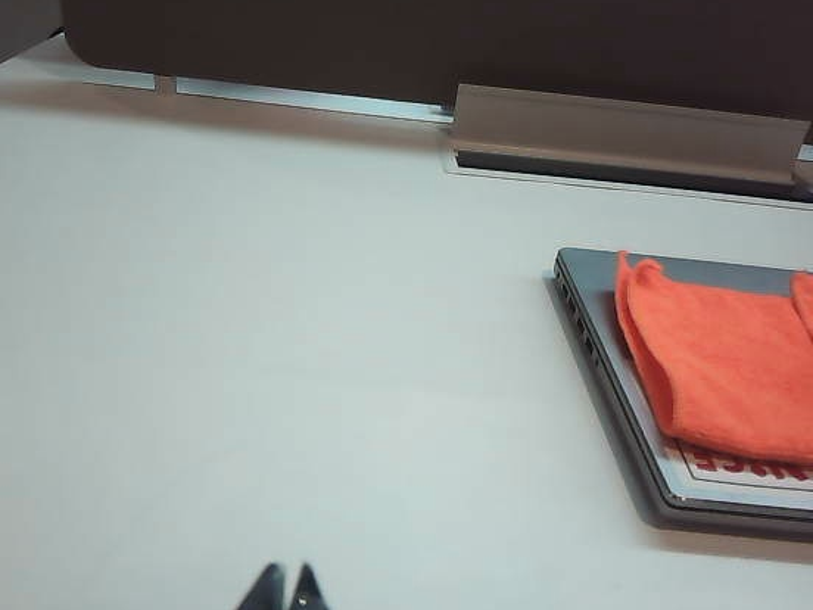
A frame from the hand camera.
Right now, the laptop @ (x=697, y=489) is 0.247 metres from the gripper tips.
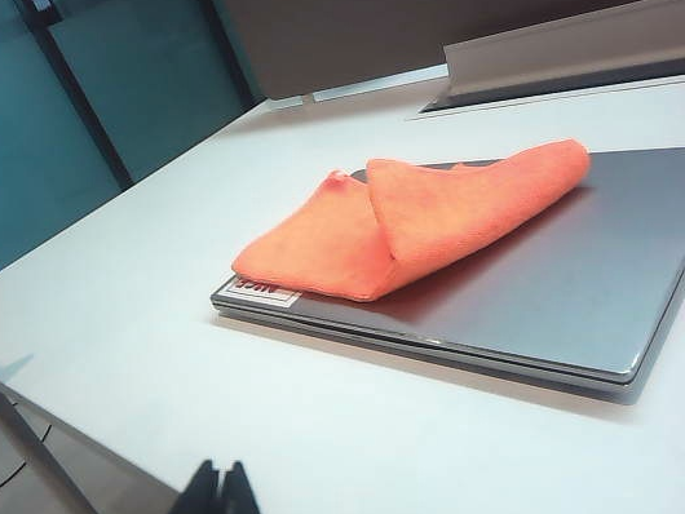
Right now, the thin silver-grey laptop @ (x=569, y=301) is 0.279 metres from the gripper tips.
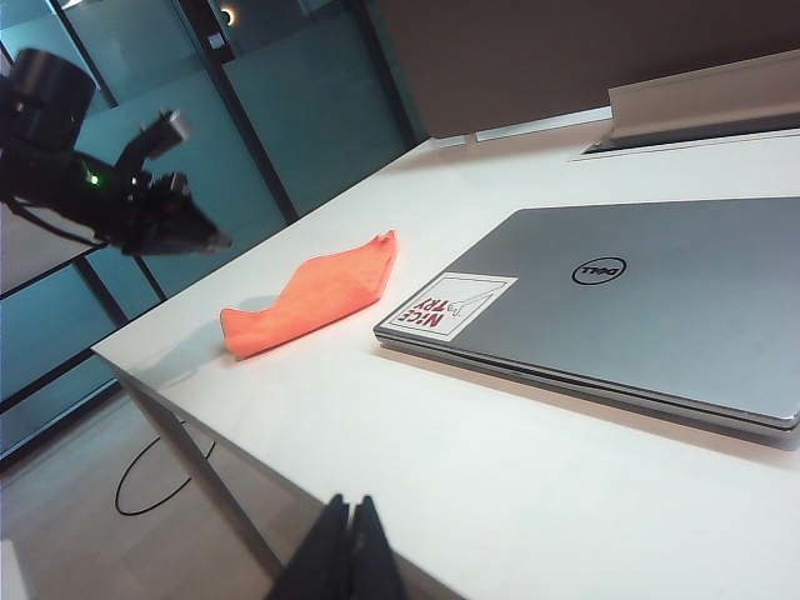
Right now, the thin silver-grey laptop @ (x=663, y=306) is 0.321 metres from the gripper tips.
